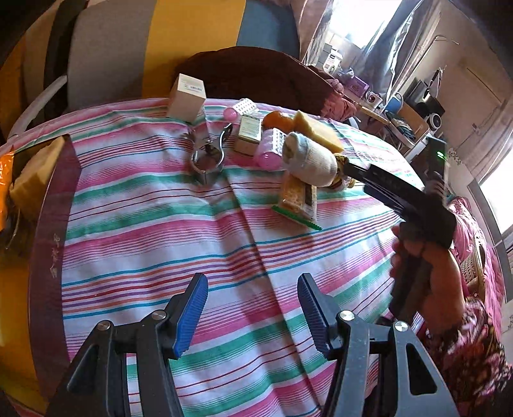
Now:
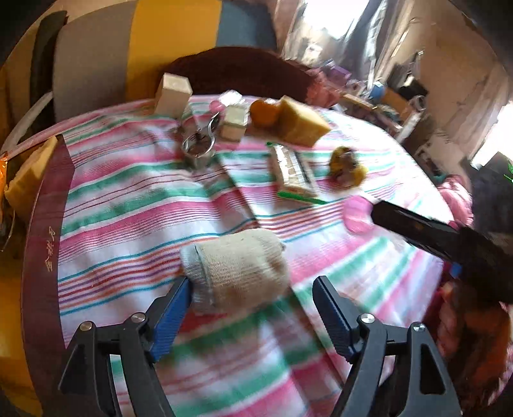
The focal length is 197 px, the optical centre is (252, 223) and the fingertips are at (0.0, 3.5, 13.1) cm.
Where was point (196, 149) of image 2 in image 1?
[205, 162]
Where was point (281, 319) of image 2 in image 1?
[269, 342]
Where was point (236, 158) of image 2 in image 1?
[245, 175]
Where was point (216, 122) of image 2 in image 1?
[228, 132]
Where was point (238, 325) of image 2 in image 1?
[229, 345]
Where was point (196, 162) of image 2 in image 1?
[204, 178]
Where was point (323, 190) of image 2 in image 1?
[324, 214]
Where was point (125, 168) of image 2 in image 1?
[133, 176]
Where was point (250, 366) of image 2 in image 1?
[236, 382]
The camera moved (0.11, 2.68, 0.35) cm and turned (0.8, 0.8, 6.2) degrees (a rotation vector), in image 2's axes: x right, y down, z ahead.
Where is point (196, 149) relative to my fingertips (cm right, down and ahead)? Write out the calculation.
Match in image 1: (205, 162)
Lens distortion: too large to triangulate
Depth ≈ 21.4 cm
Right of the camera ≈ -6.6 cm
Down from the camera ≈ -8.8 cm
From the fingertips = (right, down, depth) - fingertips = (-6.6, -8.8, 21.4) - (0.0, 3.5, 13.1) = (-6.6, -12.3, 8.3) cm
Would the fingertips close on that exact spot? no
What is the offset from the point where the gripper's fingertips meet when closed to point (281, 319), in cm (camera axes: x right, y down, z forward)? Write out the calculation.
Match in image 1: (269, 342)
Lens distortion: too large to triangulate
Depth ≈ 14.4 cm
Right of the camera ≈ 2.4 cm
Down from the camera ≈ 7.7 cm
From the fingertips = (right, down, depth) - fingertips = (2.4, 7.7, 14.4) - (0.0, 3.5, 13.1) = (2.4, 4.2, 1.3) cm
Would the fingertips close on that exact spot? no
